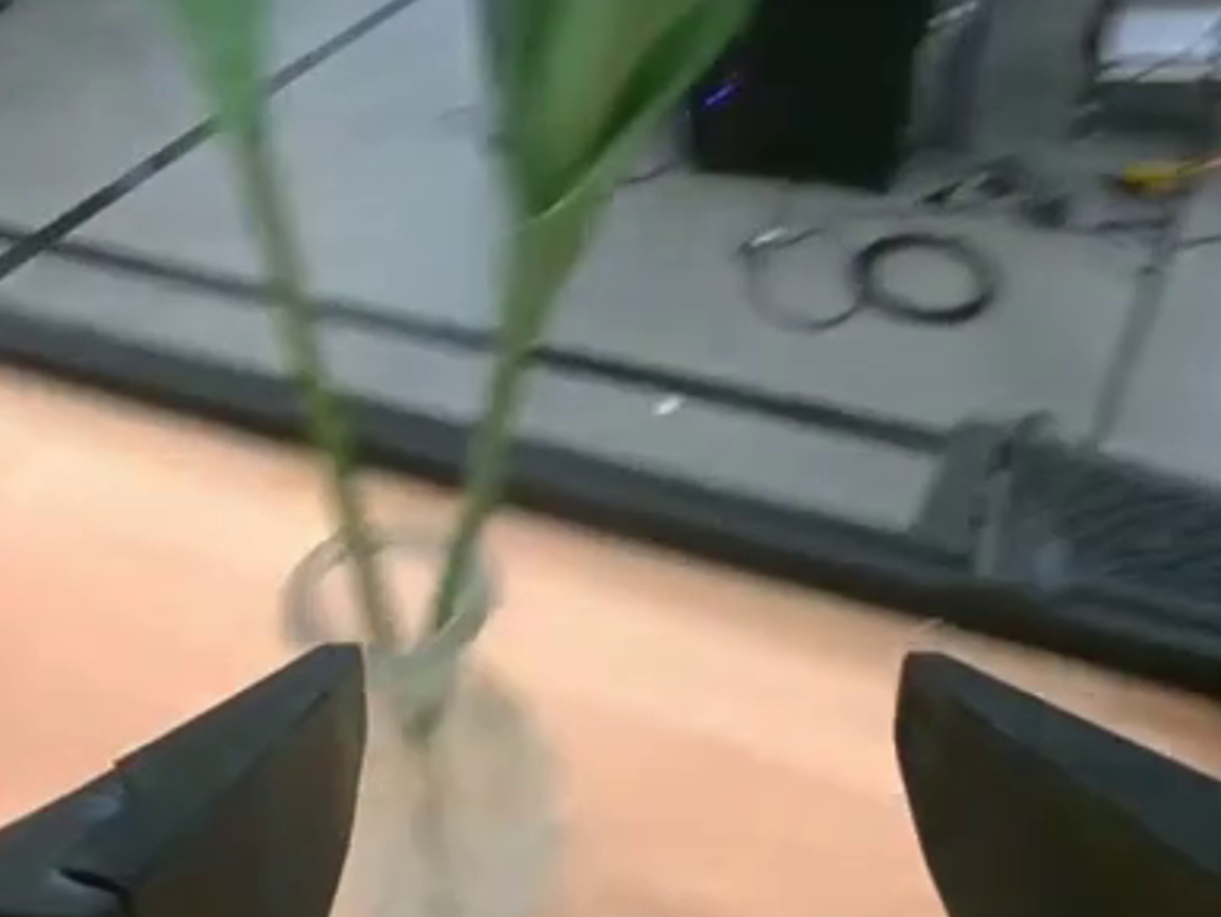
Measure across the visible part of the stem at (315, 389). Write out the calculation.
True span ≈ 8.8 cm
Edge pixels: (244, 123), (385, 645)
Span in pixels = √((385 - 244)² + (645 - 123)²) = 541 px
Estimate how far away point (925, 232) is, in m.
2.137
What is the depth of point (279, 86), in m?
2.758
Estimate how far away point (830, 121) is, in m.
2.200
